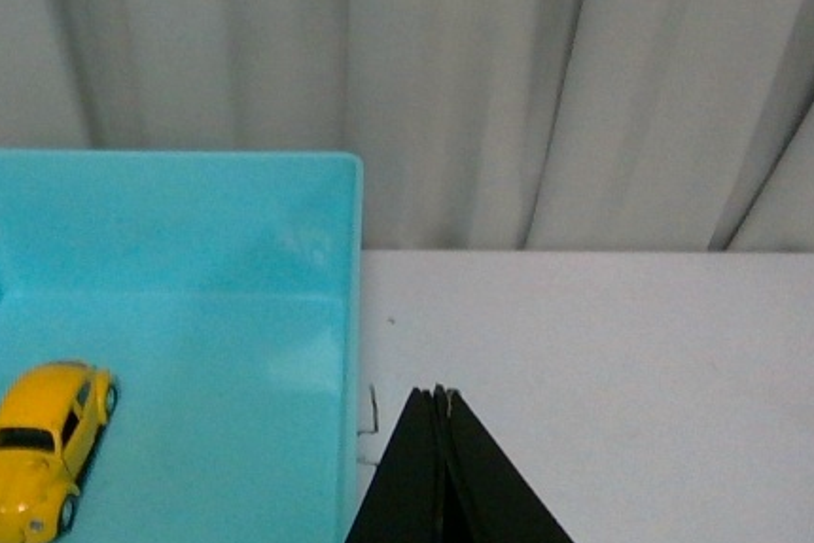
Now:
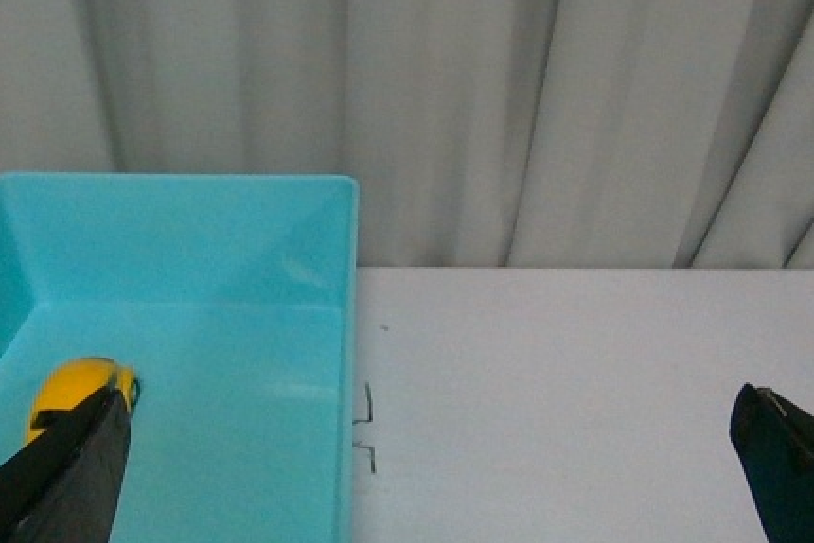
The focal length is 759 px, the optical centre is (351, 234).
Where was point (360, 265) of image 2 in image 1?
[365, 249]
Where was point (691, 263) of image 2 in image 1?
[729, 246]
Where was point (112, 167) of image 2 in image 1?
[88, 144]
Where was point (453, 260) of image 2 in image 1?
[467, 242]
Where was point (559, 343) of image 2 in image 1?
[585, 338]
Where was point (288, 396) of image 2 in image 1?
[284, 400]
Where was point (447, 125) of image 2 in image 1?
[463, 95]
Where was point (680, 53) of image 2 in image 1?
[730, 14]
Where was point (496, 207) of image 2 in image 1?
[516, 185]
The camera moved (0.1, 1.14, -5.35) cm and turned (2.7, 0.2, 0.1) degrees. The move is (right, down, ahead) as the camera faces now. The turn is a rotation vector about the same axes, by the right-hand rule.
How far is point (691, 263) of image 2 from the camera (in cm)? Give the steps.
In image 1: (729, 246)
Lens distortion: small
Corrected for the turn = (729, 246) rotated by (-2.7, -0.2, -0.1) degrees = (726, 281)
Shift in x = 726 - 691 = 35 px
Pixels from centre = 726 - 351 = 375 px
Depth = (focal length × move right - pixels from centre × move ahead) / shift = (759 × 0.1 - 375 × (-5.35)) / 35 = (75.9 - (-2006.25)) / 35 = 2082.15 / 35 = 59.5 cm
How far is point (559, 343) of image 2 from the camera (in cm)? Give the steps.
In image 1: (585, 338)
Lens distortion: small
Corrected for the turn = (585, 338) rotated by (-2.7, -0.2, -0.1) degrees = (584, 374)
Shift in y = 374 - 343 = 31 px
Pixels from centre = 374 - 234 = 140 px
Depth = (focal length × move down - pixels from centre × move ahead) / shift = (759 × 1.14 - 140 × (-5.35)) / 31 = (865.26 - (-749)) / 31 = 1614.26 / 31 = 52.1 cm
